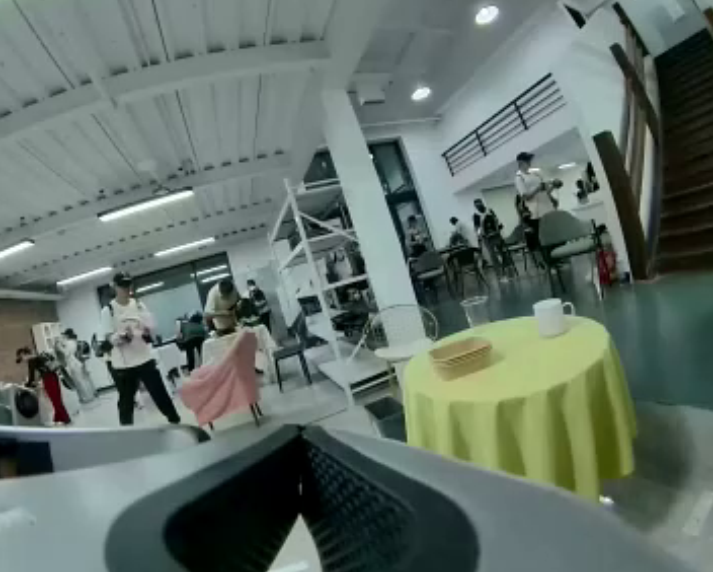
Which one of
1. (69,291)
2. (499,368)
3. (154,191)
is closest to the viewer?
(499,368)

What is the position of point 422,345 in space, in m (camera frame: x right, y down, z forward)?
(0.447, 0.401, 2.056)

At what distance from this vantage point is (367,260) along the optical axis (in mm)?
2430

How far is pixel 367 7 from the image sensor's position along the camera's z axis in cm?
155.6

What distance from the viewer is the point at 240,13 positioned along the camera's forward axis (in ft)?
4.806

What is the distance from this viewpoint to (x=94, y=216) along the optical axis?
2.912 metres

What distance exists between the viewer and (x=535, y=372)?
678 mm

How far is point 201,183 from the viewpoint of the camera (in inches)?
134.31

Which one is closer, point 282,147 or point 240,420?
point 240,420

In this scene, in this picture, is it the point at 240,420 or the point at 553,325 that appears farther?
the point at 240,420

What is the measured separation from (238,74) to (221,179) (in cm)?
190.6

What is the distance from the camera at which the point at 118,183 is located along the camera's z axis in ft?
9.205

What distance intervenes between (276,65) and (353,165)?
38.20 inches

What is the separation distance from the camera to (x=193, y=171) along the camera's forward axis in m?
3.295

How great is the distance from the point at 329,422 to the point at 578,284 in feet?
9.063

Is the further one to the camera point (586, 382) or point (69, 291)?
point (69, 291)

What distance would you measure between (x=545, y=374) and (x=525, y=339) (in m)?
0.251

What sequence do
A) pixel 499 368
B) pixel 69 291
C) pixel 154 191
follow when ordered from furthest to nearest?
pixel 69 291, pixel 154 191, pixel 499 368

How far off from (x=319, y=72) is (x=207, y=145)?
148.6 cm

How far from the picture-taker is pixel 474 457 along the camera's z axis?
67.1 centimetres

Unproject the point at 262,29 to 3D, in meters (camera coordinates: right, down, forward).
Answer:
(-0.593, -1.789, 1.676)

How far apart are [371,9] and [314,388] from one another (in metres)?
3.311

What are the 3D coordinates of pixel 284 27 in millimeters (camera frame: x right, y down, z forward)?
(-446, -1829, 1727)
